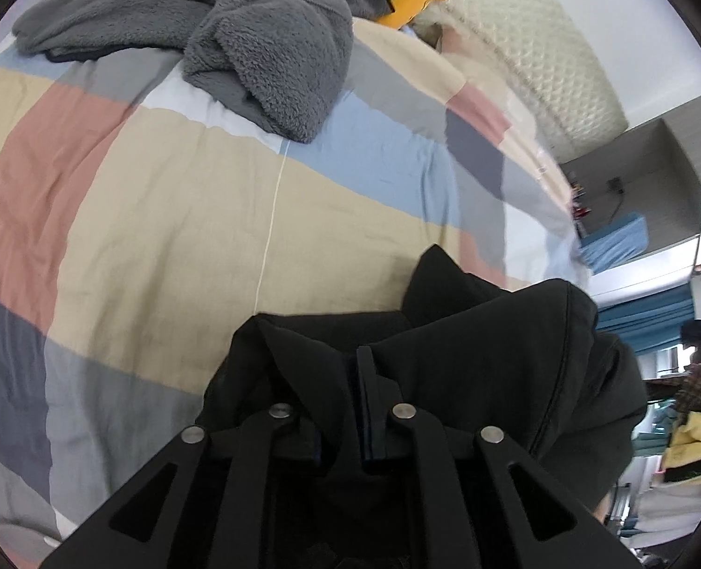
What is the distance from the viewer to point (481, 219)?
43.8 cm

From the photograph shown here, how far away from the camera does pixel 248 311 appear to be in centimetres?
21.4

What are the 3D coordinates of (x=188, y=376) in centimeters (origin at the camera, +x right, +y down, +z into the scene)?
(-11.6, 6.7, 17.6)

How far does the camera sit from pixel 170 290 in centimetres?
17.9

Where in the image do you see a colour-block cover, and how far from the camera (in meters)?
(158, 218), 0.183 meters

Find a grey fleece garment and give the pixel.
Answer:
(260, 55)

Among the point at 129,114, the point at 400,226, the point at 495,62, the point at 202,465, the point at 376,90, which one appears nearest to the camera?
the point at 202,465

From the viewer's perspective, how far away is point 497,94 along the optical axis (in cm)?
58.9

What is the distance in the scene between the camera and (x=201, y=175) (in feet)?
0.701

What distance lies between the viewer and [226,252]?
0.702ft

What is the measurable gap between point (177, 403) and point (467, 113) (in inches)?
26.86

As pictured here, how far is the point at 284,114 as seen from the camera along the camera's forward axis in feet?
0.820

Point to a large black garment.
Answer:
(493,348)

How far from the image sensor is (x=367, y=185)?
316 mm

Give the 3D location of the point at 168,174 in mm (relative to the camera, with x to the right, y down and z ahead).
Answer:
(-155, -94, 196)

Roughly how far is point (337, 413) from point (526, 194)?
686mm

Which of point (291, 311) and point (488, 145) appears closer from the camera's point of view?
point (291, 311)

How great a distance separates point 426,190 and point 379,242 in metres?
0.127

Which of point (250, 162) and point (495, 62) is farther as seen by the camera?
point (495, 62)

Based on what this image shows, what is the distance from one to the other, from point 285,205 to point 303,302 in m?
0.092
